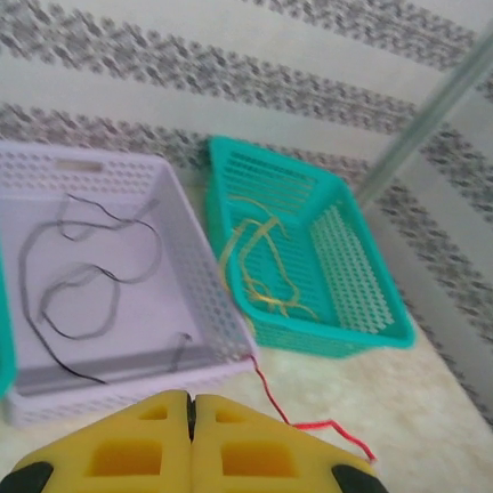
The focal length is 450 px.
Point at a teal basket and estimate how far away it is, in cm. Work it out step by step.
Location: (331, 259)
Edge pixels: (246, 143), (344, 356)
Size in the image = √((344 − 246)² + (356 − 143)²) = 234 px
True size ≈ 35.8 cm
Depth = focal length × true size ÷ size in the image = 450 × 35.8 ÷ 234 = 68.8 cm
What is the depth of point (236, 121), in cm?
70.4
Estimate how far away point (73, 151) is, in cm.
58.4
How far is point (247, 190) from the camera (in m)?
0.78
